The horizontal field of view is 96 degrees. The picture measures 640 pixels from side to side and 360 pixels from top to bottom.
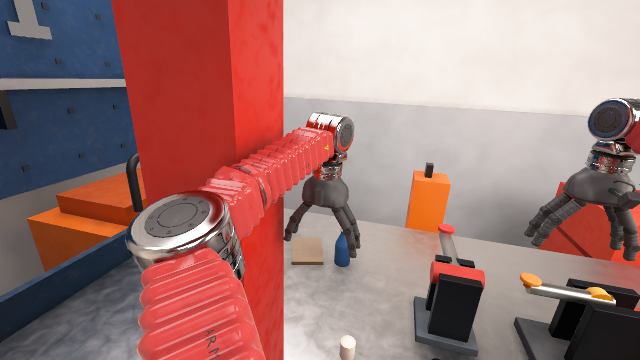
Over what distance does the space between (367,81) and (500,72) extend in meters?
1.153

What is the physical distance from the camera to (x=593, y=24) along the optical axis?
2.250m

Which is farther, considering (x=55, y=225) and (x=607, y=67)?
(x=607, y=67)

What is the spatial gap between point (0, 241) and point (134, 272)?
1084 mm

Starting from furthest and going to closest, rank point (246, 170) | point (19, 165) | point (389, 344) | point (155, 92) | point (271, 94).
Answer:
point (19, 165) > point (389, 344) > point (271, 94) > point (155, 92) > point (246, 170)

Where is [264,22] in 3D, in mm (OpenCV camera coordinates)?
(-87, -246, 449)

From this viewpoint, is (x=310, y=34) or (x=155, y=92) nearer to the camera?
(x=155, y=92)

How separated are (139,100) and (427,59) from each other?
271.0 cm

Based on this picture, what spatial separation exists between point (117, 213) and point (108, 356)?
760 mm

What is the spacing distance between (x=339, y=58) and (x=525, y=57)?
1602mm

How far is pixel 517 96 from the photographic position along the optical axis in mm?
2533

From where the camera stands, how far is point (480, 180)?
2789 mm

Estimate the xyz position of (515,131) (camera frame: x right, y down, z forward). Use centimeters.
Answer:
(175.3, -43.5, 257.9)

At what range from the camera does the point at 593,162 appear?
0.507 meters

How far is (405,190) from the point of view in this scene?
118.81 inches

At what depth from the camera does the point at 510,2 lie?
2.342 meters

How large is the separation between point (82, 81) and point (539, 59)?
10.983 ft

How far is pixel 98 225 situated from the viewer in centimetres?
139.2

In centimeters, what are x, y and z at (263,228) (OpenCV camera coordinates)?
(-10.8, 9.2, 54.7)

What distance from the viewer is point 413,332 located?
3.081ft

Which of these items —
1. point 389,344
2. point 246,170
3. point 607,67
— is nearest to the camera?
point 246,170

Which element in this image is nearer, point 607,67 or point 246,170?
point 246,170

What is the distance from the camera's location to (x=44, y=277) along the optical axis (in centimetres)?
93.7
